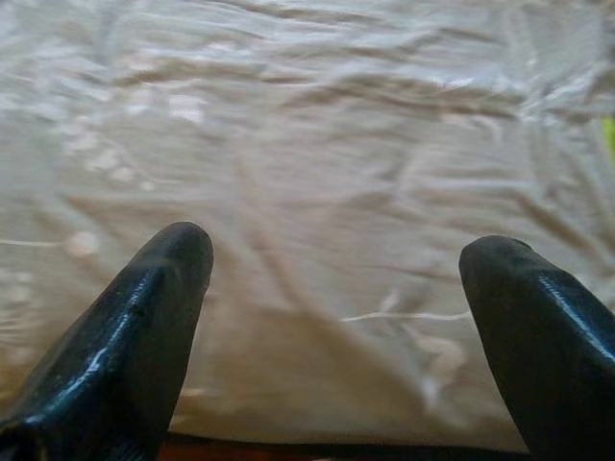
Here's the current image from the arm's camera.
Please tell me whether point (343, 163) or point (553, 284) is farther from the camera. point (343, 163)
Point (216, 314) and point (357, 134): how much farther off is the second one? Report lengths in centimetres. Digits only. 8.3
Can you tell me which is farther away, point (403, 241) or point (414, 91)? point (414, 91)
